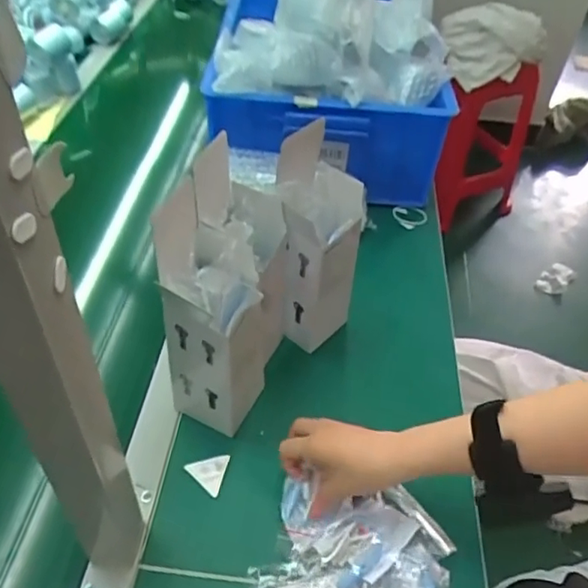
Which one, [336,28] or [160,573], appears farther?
[336,28]

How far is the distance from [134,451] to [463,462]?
31.3cm

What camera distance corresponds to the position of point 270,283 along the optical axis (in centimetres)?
60.9

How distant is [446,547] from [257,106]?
557mm

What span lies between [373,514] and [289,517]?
7.5cm

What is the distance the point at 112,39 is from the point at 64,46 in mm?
227

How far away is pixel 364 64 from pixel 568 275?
1495mm

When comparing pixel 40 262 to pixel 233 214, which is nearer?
pixel 40 262

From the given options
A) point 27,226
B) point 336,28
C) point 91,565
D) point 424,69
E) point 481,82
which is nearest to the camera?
point 27,226

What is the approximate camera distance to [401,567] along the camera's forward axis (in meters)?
0.481

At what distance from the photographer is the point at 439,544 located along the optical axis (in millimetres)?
493

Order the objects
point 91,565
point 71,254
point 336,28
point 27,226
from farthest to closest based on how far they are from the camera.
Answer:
point 71,254 > point 336,28 > point 91,565 > point 27,226

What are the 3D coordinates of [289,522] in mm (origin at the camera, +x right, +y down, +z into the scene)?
(-4, 204, 516)

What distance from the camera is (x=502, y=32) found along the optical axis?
1.751 meters

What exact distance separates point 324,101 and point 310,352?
0.330 m

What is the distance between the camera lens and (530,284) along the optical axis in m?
2.013

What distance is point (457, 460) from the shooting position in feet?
1.453

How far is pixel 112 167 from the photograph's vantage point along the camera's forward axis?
1.244 meters

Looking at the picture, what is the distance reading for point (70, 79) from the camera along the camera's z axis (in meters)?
1.007

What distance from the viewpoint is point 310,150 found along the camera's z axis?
1.904 feet

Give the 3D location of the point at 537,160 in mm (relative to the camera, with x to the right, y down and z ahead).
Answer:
(1066, -586, 2532)

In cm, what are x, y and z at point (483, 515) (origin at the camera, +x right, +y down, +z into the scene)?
(15.0, 17.5, 45.7)

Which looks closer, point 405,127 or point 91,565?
point 91,565
